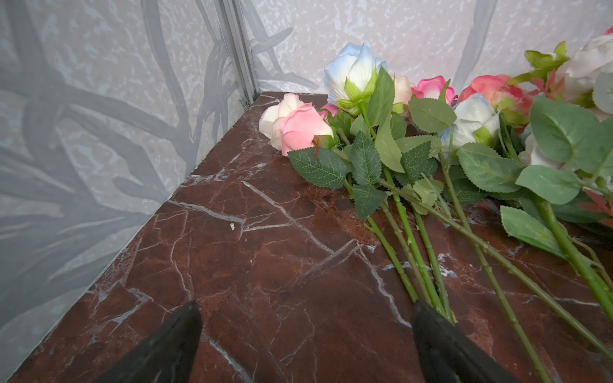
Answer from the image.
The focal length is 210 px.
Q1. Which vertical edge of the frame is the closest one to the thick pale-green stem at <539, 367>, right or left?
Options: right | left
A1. right

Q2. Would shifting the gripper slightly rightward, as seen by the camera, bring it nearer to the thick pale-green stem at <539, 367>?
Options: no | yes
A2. yes

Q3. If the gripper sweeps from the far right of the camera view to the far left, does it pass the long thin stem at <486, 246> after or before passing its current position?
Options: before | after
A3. before

